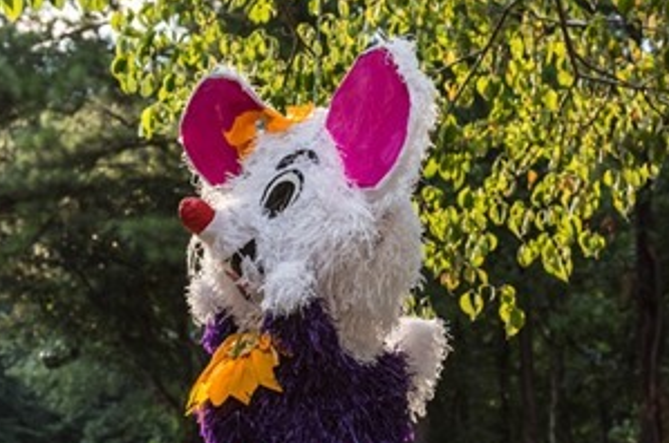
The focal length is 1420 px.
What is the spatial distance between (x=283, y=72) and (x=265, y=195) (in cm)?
225

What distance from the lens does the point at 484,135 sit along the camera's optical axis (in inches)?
203

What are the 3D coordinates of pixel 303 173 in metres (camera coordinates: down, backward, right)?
(-0.09, -2.68, -0.06)

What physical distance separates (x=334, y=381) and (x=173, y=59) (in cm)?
267

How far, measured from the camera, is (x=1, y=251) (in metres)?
15.7

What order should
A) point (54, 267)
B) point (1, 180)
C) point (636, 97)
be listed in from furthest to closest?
1. point (54, 267)
2. point (1, 180)
3. point (636, 97)

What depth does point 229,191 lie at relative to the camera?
9.15 feet

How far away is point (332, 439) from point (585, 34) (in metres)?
2.62

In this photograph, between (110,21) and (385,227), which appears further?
(110,21)

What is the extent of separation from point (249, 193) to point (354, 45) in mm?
2374

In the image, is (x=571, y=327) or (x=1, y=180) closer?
(x=1, y=180)

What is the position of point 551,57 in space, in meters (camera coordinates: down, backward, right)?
(-0.58, -5.06, 0.76)

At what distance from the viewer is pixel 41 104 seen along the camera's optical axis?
1562 cm

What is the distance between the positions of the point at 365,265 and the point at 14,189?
520 inches

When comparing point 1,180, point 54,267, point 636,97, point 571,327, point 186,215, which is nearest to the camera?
point 186,215

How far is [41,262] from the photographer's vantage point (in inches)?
702

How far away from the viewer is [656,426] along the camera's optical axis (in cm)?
2081

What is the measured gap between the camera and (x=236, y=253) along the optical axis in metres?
2.68

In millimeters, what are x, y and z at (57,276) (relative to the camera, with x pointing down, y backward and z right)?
(715, -18270, -3618)

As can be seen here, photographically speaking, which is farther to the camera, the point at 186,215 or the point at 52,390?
the point at 52,390

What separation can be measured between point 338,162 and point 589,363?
2398 centimetres

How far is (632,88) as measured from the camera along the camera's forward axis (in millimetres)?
4563

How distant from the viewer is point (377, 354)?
2771 mm
